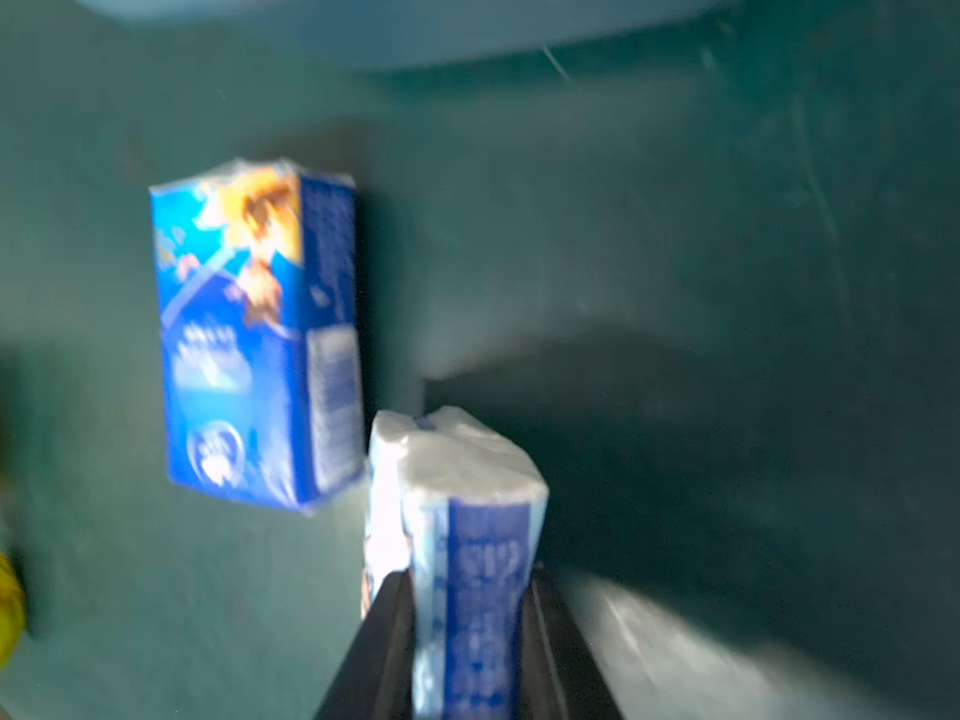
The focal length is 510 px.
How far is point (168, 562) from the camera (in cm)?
18.1
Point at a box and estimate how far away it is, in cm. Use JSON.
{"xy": [254, 224], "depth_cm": 11.7}
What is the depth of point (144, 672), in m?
0.190
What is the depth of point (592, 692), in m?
0.066
